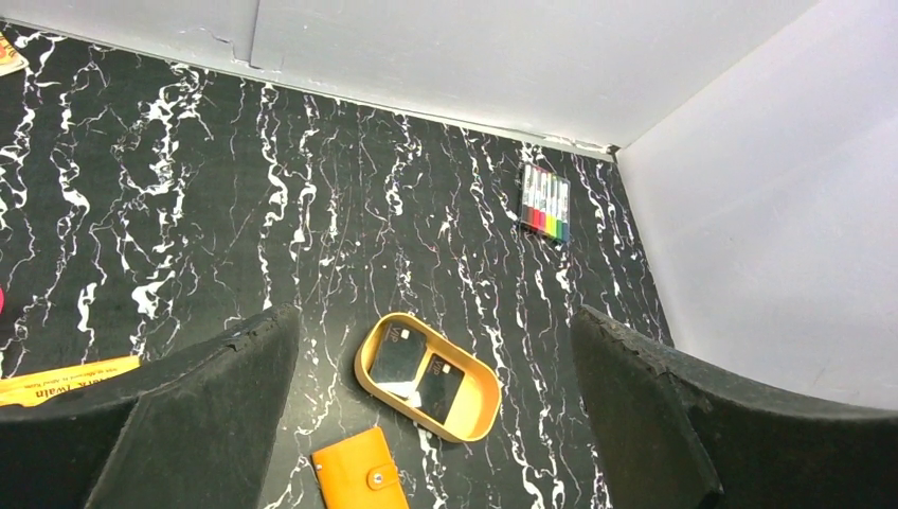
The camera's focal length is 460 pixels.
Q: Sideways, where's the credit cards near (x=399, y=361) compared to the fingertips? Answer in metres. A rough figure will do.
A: 0.05 m to the left
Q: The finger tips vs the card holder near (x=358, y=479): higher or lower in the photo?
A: Higher
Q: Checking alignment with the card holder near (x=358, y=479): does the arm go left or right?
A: Left
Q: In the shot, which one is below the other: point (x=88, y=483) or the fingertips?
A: Point (x=88, y=483)
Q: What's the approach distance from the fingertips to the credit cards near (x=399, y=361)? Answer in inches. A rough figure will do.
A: 7 in
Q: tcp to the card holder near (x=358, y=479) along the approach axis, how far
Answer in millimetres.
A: 51 mm
